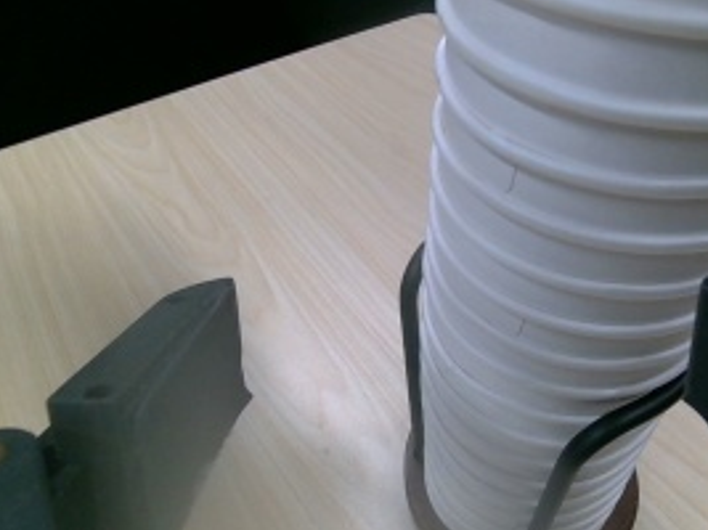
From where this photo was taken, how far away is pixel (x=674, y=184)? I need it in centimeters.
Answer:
About 9.8cm from the camera.
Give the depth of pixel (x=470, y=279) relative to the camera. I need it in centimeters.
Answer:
Maybe 14.2cm.
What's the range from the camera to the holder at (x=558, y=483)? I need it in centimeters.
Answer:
Maybe 16.8cm.
